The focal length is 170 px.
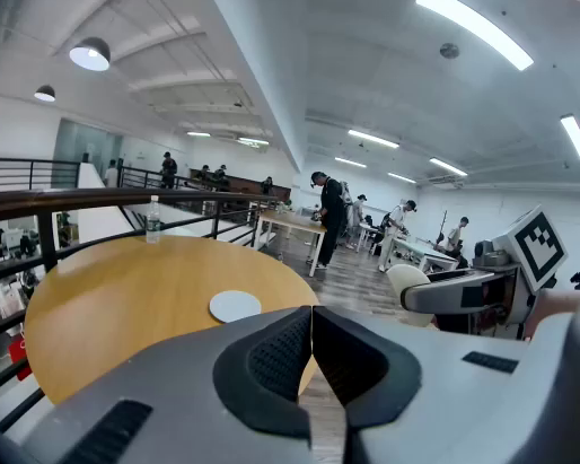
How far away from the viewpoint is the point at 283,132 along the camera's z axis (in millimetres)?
2764

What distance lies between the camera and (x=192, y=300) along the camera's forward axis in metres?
0.472

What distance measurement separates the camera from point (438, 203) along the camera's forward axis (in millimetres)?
4618

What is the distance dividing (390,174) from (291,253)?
4746 millimetres

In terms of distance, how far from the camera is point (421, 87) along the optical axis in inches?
72.15

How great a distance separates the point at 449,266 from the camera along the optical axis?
2.191m

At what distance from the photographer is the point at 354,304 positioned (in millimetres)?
1977

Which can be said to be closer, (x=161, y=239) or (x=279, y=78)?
(x=161, y=239)

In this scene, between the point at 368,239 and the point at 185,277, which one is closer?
the point at 185,277

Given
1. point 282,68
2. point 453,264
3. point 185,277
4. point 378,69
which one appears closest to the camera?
point 185,277

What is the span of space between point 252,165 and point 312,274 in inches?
188.48

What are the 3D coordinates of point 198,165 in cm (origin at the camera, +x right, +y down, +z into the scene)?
(-360.9, -252.1, 601.0)

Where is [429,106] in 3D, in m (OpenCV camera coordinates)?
(2.680, -2.468, 2.182)

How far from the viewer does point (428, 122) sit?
2646 mm

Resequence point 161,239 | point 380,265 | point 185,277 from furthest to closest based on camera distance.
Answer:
point 380,265, point 161,239, point 185,277

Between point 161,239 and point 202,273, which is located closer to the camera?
point 202,273

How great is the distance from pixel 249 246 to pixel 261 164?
3988mm

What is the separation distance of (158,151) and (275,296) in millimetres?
7305

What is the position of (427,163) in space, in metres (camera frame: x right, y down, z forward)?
(4.558, -2.299, 4.370)

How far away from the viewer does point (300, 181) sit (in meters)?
5.763

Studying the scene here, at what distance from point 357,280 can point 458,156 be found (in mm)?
4792

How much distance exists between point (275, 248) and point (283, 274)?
2.637m

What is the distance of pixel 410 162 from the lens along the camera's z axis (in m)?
4.791
